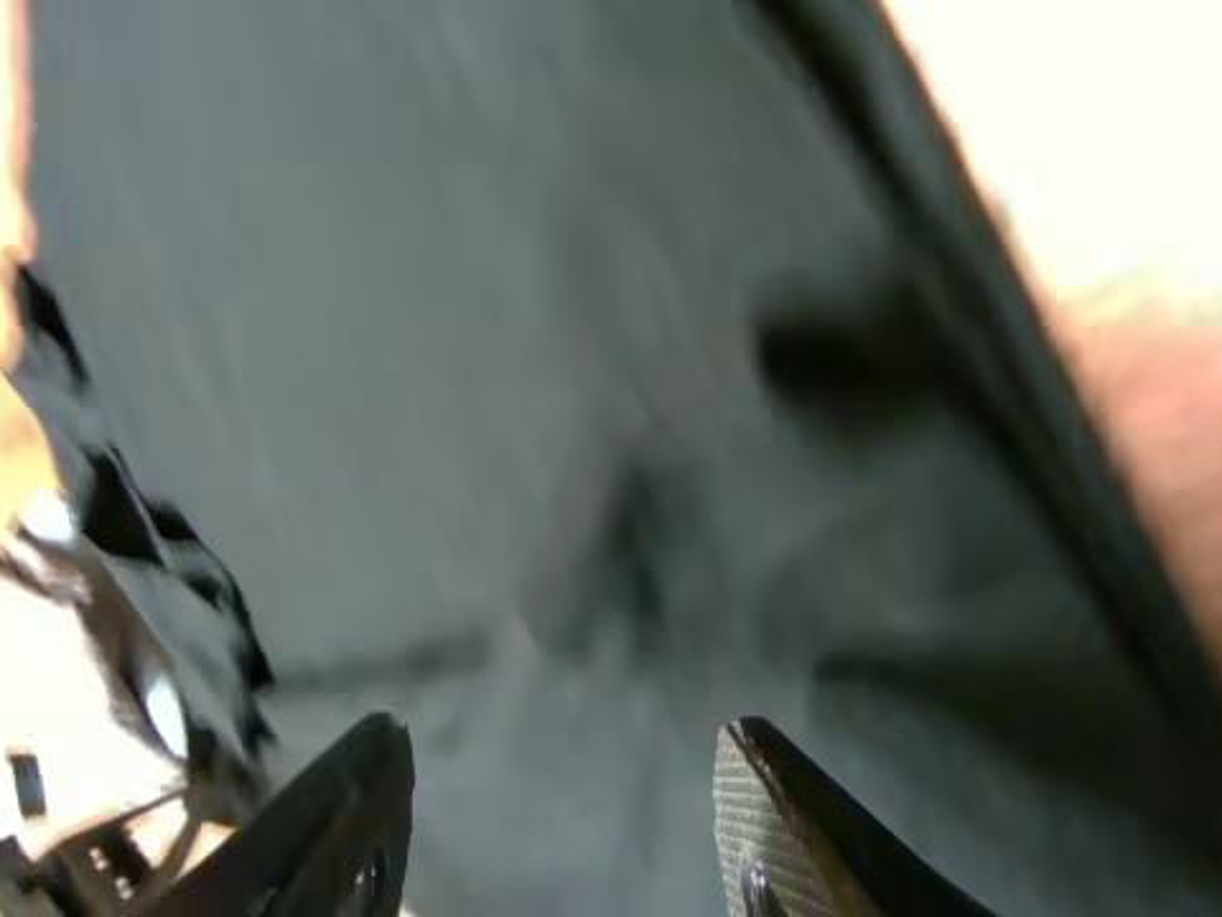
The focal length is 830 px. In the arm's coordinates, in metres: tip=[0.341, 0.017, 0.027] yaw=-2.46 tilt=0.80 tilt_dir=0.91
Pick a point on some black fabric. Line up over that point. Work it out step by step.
Black fabric: pixel (543, 332)
Where the gripper would land: (755, 593)
Offset right in the image ≈ -0.045 m
Offset up in the image ≈ 0.026 m
Image right, in the arm's axes = (cos(yaw), sin(yaw)) = (cos(-2.46), sin(-2.46)) = (-0.777, -0.630)
Image up, in the arm's axes = (-sin(yaw), cos(yaw)) = (0.630, -0.777)
Move = offset right · image right + offset up · image up = -0.045 · (-0.777, -0.630) + 0.026 · (0.630, -0.777) = (0.051, 0.008) m
New position = tip + move = (0.341, 0.017) + (0.051, 0.008) = (0.392, 0.025) m
Distance to move = √(0.051² + 0.008²) = 0.052 m
Lined up before moving (within 0.02 m)? 0.052 ≥ 0.02, so no
